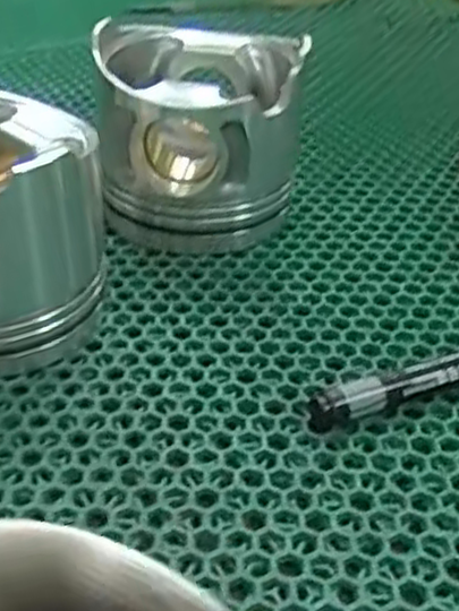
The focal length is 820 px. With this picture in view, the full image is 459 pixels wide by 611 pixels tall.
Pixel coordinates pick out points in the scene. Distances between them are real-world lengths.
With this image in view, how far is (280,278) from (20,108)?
6.08 inches

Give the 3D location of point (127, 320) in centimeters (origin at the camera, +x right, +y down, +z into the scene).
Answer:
(-4.9, 0.7, 39.4)

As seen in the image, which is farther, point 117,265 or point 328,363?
point 117,265

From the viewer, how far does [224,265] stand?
43.6 centimetres

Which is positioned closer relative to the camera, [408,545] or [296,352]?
[408,545]

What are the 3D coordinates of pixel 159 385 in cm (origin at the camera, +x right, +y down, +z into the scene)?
(-3.1, 3.5, 36.0)

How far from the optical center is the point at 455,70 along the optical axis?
0.67m

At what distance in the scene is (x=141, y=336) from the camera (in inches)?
15.22

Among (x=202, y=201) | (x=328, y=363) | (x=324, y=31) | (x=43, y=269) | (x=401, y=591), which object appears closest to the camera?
(x=401, y=591)

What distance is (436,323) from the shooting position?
0.41 metres

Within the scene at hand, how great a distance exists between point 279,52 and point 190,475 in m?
0.24

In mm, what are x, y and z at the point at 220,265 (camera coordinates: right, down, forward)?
(-5, -21, 436)

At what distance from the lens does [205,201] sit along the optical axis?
42.8 cm

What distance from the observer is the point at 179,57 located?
46.2 centimetres

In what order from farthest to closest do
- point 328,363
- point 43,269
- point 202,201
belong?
point 202,201, point 328,363, point 43,269

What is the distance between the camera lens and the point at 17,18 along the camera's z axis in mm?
1005

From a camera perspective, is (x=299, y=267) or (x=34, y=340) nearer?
(x=34, y=340)

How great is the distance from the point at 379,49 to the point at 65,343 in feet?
1.44

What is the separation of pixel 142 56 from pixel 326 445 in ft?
0.82

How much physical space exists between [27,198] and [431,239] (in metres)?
0.24

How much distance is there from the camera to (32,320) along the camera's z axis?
34.5cm

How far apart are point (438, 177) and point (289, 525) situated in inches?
11.50

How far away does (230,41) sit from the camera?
476 mm
